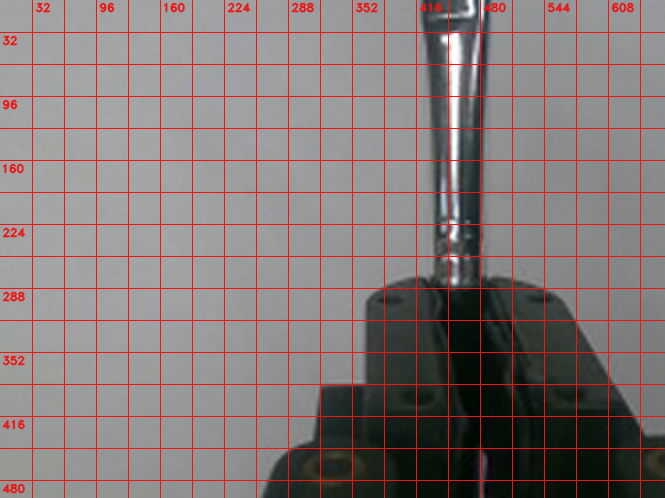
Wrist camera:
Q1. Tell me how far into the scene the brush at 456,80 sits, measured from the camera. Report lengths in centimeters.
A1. The range from the camera to the brush at 456,80 is 8.1 cm.

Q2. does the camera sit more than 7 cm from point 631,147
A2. yes

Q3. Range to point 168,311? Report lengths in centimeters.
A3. The photo places point 168,311 at a depth of 17.5 cm.

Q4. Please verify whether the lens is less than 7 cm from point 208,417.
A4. no

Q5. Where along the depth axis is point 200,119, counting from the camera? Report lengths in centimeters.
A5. Measured from the camera, point 200,119 is 18.3 cm away.

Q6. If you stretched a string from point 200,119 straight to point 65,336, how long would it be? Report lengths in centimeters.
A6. Straight-line distance, point 200,119 to point 65,336: 5.8 cm.

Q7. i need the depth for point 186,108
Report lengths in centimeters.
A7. The camera is separated from point 186,108 by 18.4 cm.

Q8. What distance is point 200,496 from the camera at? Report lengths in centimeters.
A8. Measured from the camera, point 200,496 is 16.6 cm away.

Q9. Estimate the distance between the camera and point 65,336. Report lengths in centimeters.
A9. From the lens, point 65,336 is about 17.8 cm away.

